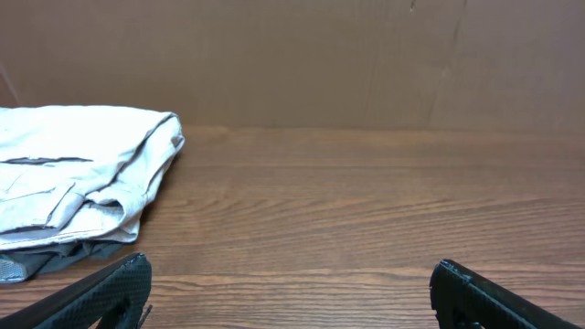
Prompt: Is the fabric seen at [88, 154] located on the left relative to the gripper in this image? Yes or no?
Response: Yes.

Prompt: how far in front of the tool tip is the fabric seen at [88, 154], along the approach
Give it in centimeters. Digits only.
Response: 25

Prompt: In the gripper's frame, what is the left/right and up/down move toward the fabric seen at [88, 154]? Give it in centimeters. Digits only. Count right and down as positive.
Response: (-25, 7)

